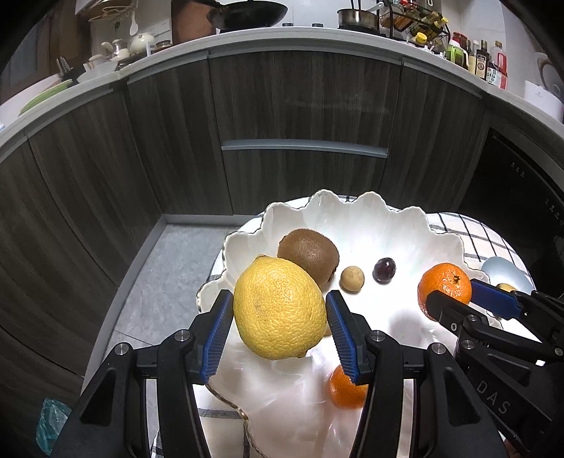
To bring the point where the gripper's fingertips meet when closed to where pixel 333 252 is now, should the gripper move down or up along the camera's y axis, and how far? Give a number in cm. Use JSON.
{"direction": "up", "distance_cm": 2.2}

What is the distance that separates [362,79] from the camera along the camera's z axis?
0.487 m

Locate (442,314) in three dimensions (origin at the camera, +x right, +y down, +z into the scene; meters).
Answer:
(0.100, 0.046, 0.100)

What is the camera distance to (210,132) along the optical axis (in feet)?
2.197

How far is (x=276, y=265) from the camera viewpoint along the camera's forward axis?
119 millimetres

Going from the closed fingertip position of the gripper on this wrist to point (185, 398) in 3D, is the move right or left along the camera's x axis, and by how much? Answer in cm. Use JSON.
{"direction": "left", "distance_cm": 2.6}

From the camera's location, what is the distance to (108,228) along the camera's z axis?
62.2 centimetres

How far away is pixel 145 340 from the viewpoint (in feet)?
2.070

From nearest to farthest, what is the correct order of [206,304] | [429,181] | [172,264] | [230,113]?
[206,304] → [230,113] → [429,181] → [172,264]

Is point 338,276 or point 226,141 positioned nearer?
point 338,276

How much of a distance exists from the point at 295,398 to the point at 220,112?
0.759 m

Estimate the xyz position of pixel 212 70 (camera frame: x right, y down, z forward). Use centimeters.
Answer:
(-21.1, -53.0, 50.4)

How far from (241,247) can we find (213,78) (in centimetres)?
63.5

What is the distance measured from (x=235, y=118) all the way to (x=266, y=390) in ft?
2.396

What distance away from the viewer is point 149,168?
790mm

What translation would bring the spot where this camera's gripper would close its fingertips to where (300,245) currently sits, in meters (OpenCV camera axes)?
(0.020, -0.029, 0.077)

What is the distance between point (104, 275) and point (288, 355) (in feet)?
2.699

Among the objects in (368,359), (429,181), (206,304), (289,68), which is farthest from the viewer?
(429,181)

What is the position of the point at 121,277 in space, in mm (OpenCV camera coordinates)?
(-642, 154, 700)

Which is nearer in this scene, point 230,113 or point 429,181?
point 230,113

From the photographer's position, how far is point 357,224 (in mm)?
259

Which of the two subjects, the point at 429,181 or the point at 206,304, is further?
the point at 429,181

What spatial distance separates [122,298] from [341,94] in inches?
43.27

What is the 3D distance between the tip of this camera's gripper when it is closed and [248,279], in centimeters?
2.6

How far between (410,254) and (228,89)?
2.208 feet

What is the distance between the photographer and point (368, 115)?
0.572 metres

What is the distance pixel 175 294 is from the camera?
77.6 cm
